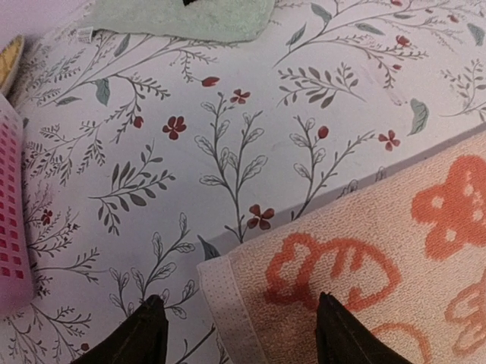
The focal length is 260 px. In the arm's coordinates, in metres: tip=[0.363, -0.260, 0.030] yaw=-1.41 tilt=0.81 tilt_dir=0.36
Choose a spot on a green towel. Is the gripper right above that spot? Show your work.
Green towel: at (222, 20)
Spot straight below the gripper: (243, 307)
Offset right in the image ≈ -0.018 m
Offset up in the image ≈ 0.190 m
Image right, in the arm's axes = (cos(yaw), sin(yaw)) = (cos(-1.41), sin(-1.41)) = (0.160, -0.987)
Image up, in the arm's axes = (-sin(yaw), cos(yaw)) = (0.987, 0.160)
Move = offset right · image right + offset up · image up = -0.018 · (0.160, -0.987) + 0.190 · (0.987, 0.160) = (0.185, 0.048) m
Target = tip + move = (0.363, -0.260) + (0.185, 0.048) = (0.548, -0.212) m
Distance to move = √(0.185² + 0.048²) = 0.191 m
Lined up (within 0.02 m)? 0.191 ≥ 0.02, so no
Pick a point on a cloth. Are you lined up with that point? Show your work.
Cloth: at (396, 248)
Spot straight below the gripper: (243, 307)
Offset right in the image ≈ 0.070 m
Offset up in the image ≈ 0.021 m
Image right, in the arm's axes = (cos(yaw), sin(yaw)) = (cos(-1.41), sin(-1.41)) = (0.160, -0.987)
Image up, in the arm's axes = (-sin(yaw), cos(yaw)) = (0.987, 0.160)
Move = offset right · image right + offset up · image up = 0.070 · (0.160, -0.987) + 0.021 · (0.987, 0.160) = (0.032, -0.066) m
Target = tip + move = (0.363, -0.260) + (0.032, -0.066) = (0.395, -0.326) m
Distance to move = √(0.032² + (-0.066)²) = 0.073 m
Lined up (within 0.02 m)? 0.073 ≥ 0.02, so no
